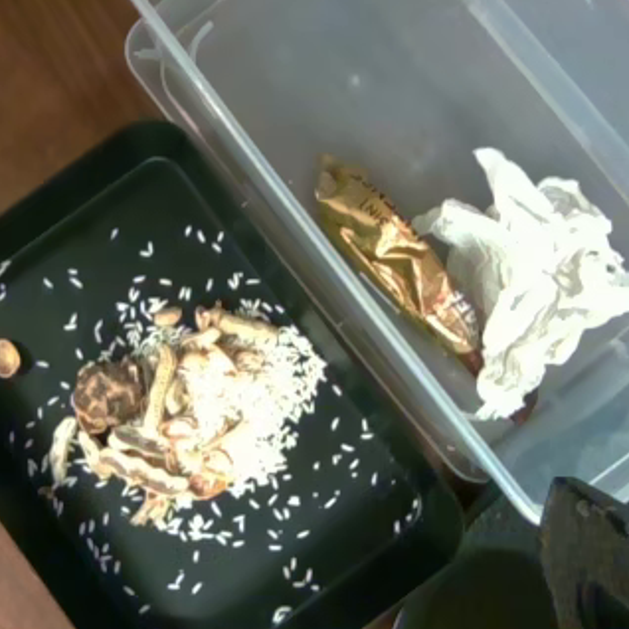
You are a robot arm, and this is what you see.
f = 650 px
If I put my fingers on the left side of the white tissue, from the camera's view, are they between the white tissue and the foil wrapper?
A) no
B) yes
B)
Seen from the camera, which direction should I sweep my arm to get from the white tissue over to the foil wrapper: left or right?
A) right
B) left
B)
